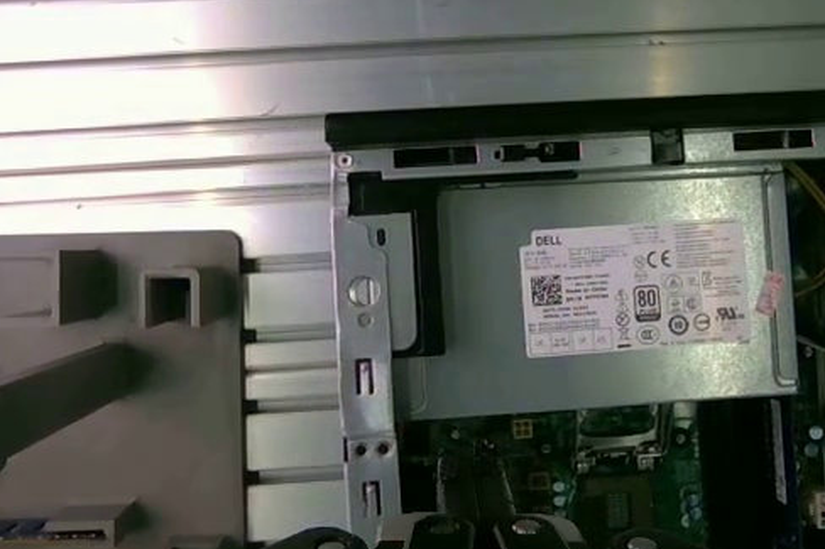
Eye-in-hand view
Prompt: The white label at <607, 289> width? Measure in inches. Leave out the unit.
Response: 1.6

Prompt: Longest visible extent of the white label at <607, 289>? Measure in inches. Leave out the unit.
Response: 3.0

